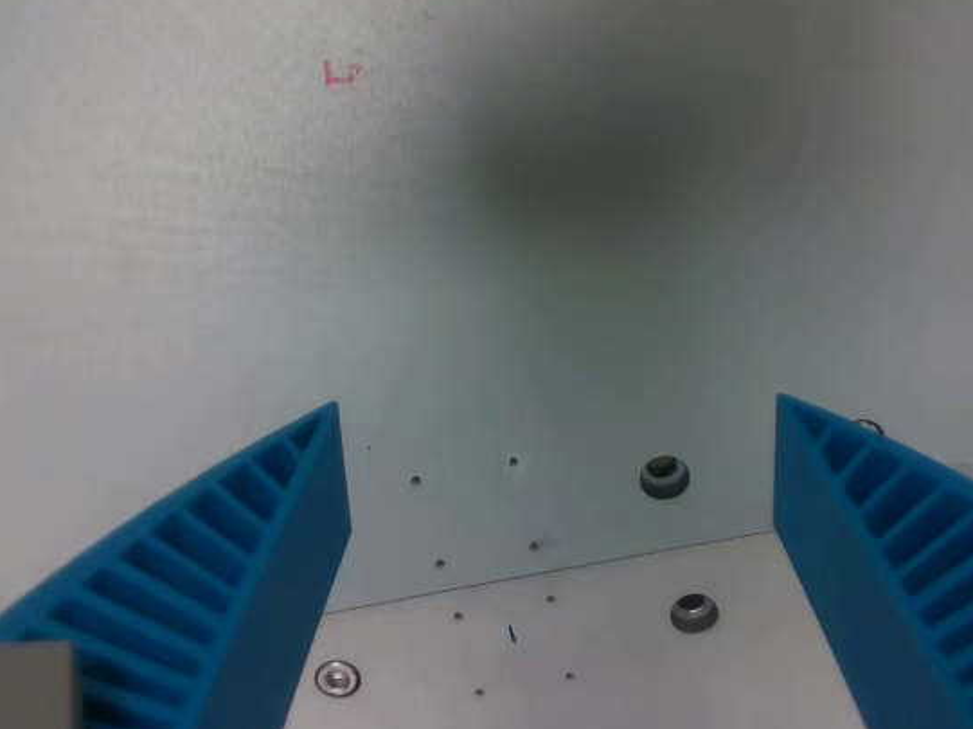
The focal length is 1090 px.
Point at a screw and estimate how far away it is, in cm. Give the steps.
Location: (337, 679)
Endpoints: (315, 678), (360, 678)
Size in pixels = 360 − 315 = 45 px
True size ≈ 1.8 cm
Distance from the camera = focal length × true size / size in pixels = 1090 × 1.8 / 45 = 43.6 cm
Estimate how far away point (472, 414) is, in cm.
39.1
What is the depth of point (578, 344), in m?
0.380
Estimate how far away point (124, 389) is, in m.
0.383
